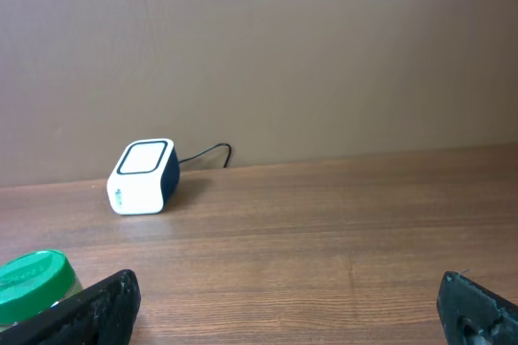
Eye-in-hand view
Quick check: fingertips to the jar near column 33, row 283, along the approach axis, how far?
4.7 inches

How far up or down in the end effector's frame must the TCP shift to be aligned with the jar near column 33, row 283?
Down by 4.6 inches

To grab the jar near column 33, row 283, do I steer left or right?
Left

